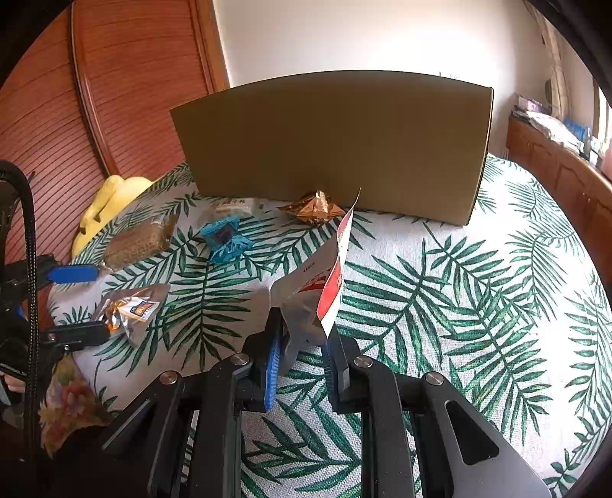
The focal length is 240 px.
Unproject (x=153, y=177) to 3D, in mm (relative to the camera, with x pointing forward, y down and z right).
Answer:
(803, -318, -606)

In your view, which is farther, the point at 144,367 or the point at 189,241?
the point at 189,241

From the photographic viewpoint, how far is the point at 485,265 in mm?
138

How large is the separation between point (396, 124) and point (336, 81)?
52 millimetres

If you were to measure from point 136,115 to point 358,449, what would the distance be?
3.545 feet

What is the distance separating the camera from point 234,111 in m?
0.175

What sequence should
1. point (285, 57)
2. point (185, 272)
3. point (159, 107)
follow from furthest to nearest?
point (285, 57) > point (159, 107) > point (185, 272)

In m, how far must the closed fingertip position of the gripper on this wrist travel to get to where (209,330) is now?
0.060

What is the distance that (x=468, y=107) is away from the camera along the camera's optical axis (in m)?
0.104

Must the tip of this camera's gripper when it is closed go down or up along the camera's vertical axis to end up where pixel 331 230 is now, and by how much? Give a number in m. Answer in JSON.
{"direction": "up", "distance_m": 0.056}

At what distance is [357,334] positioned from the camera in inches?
4.81

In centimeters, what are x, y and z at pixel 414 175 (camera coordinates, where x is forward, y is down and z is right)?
(16.1, -6.1, 8.9)

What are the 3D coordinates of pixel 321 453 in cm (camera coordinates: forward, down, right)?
(7.7, 8.9, 1.0)

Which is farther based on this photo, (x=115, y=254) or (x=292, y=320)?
(x=115, y=254)

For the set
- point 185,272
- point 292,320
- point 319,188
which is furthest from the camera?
point 319,188

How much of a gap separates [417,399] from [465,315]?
0.083m

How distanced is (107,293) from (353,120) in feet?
0.877

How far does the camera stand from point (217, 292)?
160 millimetres

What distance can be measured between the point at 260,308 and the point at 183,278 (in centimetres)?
7.8

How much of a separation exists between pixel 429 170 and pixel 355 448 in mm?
184

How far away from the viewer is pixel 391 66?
1.293 m

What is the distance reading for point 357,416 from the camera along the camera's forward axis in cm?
8.9

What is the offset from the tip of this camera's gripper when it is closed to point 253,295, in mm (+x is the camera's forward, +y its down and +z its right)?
(25, -9, -32)

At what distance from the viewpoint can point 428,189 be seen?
16.4 centimetres

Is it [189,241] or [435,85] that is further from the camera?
[189,241]

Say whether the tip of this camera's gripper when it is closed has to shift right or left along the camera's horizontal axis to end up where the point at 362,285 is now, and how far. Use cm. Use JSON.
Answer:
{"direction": "right", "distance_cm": 3.9}

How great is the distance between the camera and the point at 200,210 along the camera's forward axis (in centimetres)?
25.3
